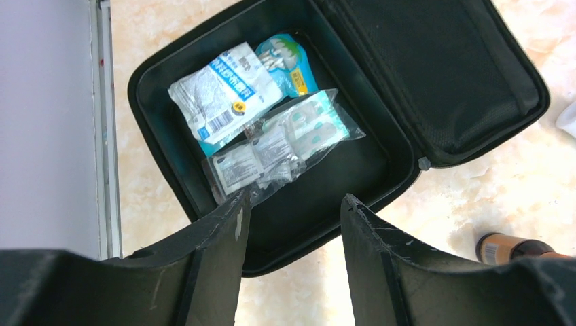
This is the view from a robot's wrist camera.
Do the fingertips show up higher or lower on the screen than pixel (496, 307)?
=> Higher.
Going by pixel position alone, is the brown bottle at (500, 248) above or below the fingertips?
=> Below.
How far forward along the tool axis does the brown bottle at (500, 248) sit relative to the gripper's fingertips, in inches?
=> 2 in.
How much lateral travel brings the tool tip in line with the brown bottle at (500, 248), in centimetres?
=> 22 cm to the right.
